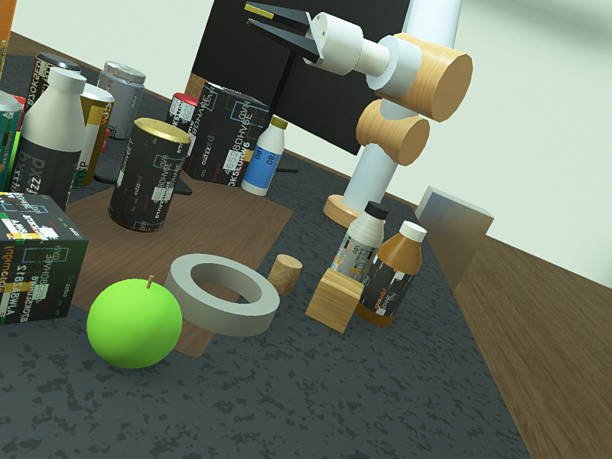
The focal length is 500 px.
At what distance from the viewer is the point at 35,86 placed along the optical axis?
0.622 metres

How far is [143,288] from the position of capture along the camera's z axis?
0.359 meters

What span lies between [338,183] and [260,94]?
32.2 cm

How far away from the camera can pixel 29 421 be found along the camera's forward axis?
0.295 metres

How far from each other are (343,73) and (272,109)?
555 millimetres

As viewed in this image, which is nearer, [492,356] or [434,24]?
[434,24]

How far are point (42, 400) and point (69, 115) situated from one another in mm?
252

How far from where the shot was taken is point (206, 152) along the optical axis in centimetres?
84.7

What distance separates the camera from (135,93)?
2.842 feet

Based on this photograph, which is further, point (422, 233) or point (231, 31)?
point (231, 31)

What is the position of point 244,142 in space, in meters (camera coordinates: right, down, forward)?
(-0.109, -0.154, 0.883)

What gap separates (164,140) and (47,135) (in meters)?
0.130

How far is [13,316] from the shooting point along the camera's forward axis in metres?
0.361

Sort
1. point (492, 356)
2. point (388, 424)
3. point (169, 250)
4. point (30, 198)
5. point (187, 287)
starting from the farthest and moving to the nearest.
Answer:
point (492, 356) > point (169, 250) > point (187, 287) > point (388, 424) > point (30, 198)

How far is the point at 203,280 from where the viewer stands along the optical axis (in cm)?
53.6

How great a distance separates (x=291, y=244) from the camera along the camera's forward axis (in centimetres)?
75.5

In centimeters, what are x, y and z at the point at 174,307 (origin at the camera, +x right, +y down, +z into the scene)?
(-9.7, 5.7, 36.7)
